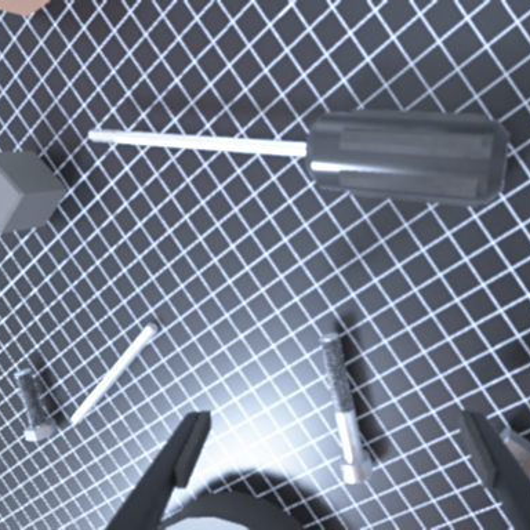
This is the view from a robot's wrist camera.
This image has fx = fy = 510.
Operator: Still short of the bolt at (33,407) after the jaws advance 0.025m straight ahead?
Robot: Yes.
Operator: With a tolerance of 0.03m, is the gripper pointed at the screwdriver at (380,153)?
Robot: No.
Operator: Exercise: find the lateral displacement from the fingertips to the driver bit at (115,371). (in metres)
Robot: Left 0.078m.
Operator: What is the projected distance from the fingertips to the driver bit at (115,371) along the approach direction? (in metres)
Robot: ~0.050m.
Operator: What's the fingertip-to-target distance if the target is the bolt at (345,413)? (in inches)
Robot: ~0.8in.
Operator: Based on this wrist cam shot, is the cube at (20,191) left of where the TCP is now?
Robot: Yes.
